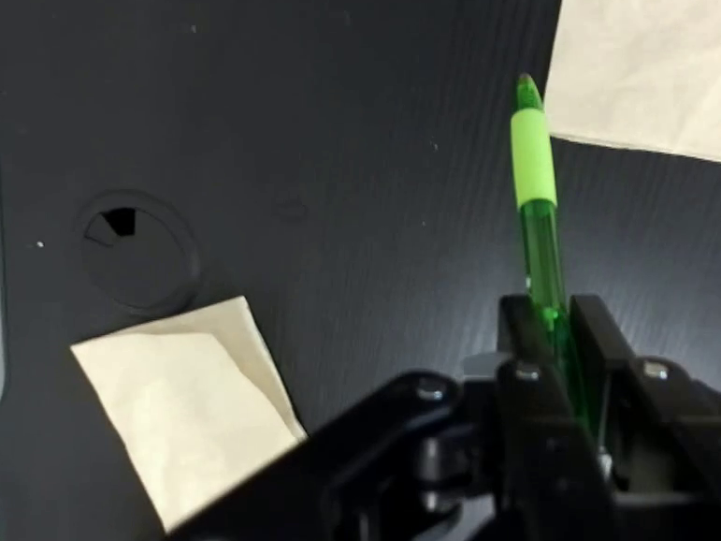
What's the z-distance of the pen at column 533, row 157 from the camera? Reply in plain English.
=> From where the picture was taken, the pen at column 533, row 157 is about 0.181 m away.
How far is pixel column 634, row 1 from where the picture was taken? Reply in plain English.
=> In this image, the depth of pixel column 634, row 1 is roughly 0.265 m.
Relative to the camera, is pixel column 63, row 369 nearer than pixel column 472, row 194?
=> No.
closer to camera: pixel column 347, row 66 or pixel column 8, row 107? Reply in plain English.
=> Between pixel column 347, row 66 and pixel column 8, row 107, the one closer to the camera is pixel column 347, row 66.
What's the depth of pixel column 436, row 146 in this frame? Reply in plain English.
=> Pixel column 436, row 146 has a depth from the camera of 0.308 m.
